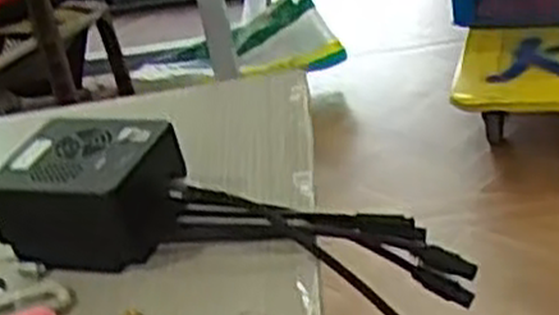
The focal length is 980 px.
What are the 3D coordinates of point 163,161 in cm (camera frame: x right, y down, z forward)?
(-6.1, 0.2, 51.8)

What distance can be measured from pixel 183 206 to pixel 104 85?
2047mm

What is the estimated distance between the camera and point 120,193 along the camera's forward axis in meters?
0.48

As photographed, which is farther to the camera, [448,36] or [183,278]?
[448,36]

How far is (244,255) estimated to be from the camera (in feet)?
1.59

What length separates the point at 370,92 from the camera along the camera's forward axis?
2.28m

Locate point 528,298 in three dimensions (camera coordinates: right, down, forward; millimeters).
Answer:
(400, 227, 1546)

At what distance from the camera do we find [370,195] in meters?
1.85

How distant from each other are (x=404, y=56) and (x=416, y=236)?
192.3 cm

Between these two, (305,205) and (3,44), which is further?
(3,44)

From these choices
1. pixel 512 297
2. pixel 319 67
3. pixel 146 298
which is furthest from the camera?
pixel 319 67

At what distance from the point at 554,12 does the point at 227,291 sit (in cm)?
166.3

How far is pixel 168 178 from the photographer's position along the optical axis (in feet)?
1.66

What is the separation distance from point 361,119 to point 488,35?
1.194ft

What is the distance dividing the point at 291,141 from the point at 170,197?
10.1cm

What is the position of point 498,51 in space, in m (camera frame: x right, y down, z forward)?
(0.453, -0.219, 2.015)

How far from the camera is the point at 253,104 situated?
2.034 ft

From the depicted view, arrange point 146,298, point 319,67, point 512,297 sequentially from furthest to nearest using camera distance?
point 319,67, point 512,297, point 146,298

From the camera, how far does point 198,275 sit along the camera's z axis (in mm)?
479

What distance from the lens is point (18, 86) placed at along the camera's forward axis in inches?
76.65

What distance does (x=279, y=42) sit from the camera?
2.25 metres

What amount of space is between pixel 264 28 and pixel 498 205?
86.4 cm

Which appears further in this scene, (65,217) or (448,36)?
(448,36)
